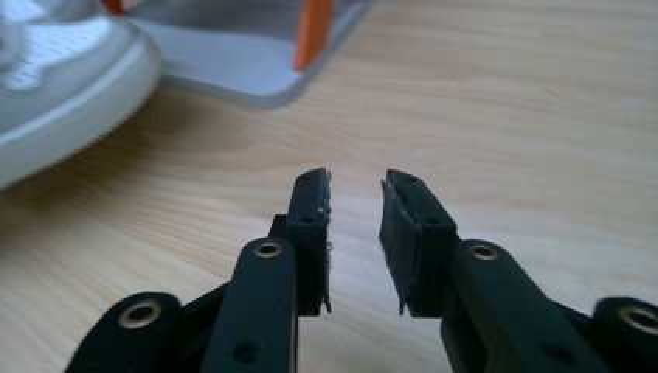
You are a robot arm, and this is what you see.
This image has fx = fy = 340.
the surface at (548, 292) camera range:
0.138 meters
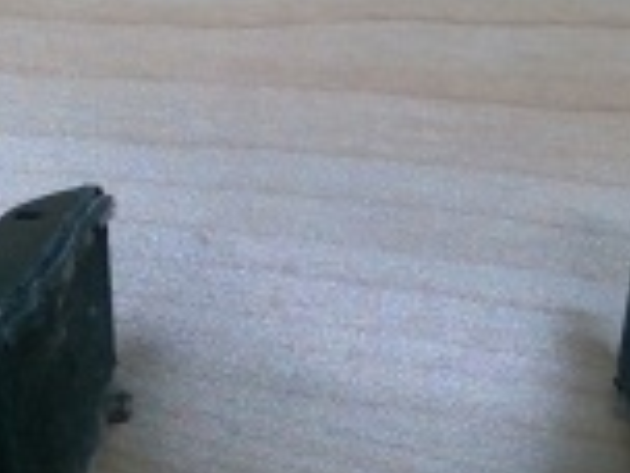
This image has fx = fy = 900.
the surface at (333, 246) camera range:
0.115 meters
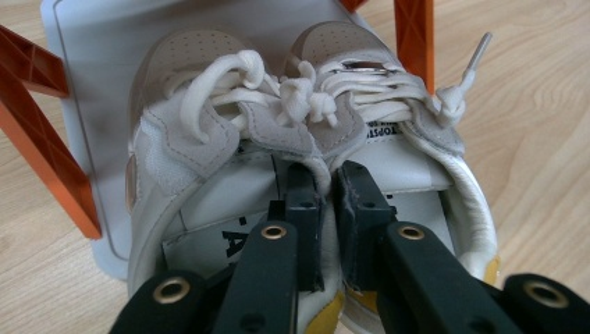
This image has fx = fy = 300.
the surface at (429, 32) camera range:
0.203 meters
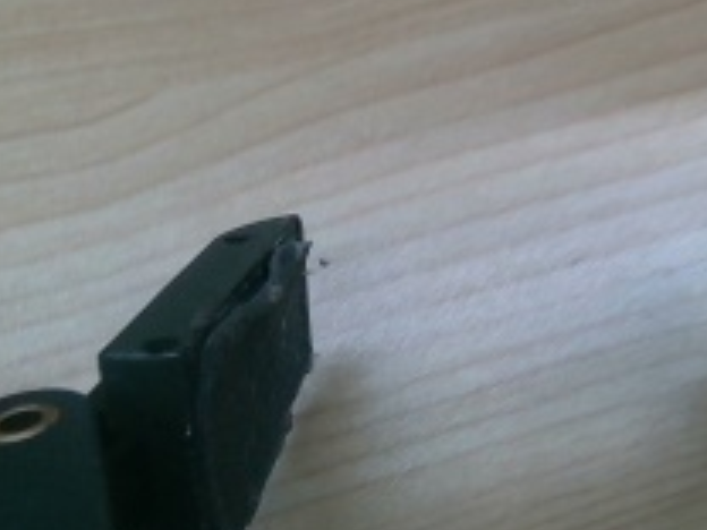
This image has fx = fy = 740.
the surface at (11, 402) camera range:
0.072 meters
